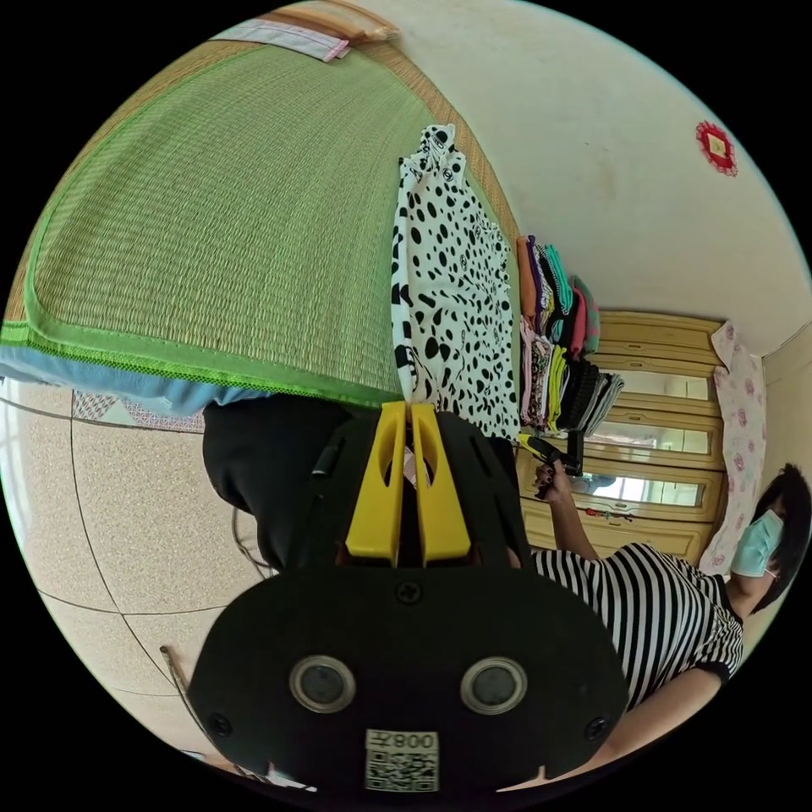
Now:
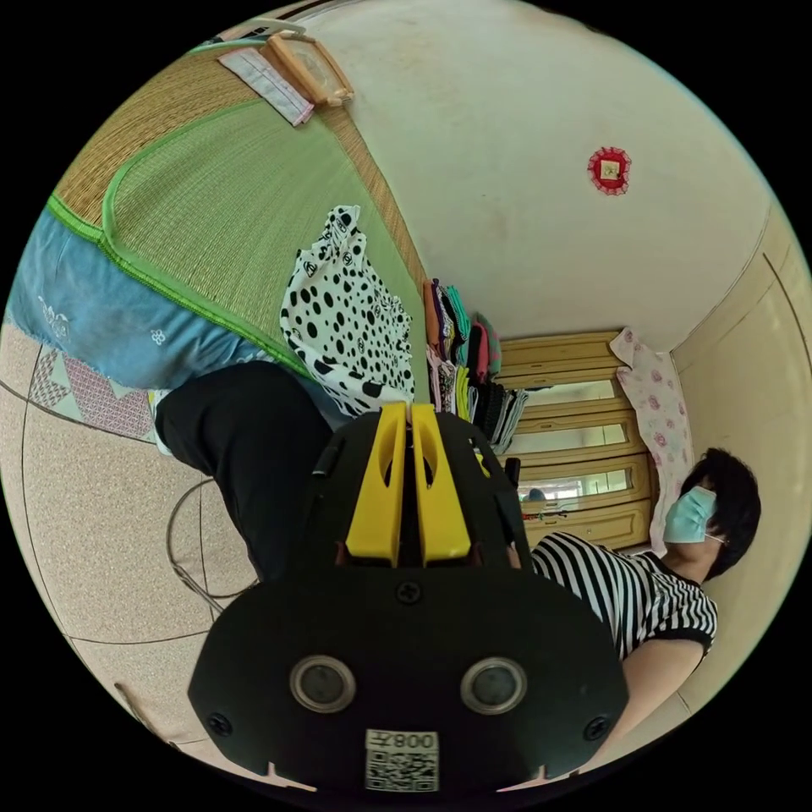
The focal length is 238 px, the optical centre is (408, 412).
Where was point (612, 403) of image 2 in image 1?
[704, 406]
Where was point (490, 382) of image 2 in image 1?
[584, 360]
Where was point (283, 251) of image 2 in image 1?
[333, 224]
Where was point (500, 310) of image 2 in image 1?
[601, 277]
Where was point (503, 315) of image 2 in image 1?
[606, 282]
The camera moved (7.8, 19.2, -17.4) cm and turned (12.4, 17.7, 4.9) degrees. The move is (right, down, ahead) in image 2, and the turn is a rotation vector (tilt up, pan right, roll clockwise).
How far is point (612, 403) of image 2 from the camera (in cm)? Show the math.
Same point in image 1: (704, 406)
Lens distortion: too large to triangulate
Estimated depth ≈ 244.6 cm
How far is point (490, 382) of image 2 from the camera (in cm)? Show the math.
Same point in image 1: (584, 360)
Lens distortion: too large to triangulate
Estimated depth ≈ 257.1 cm
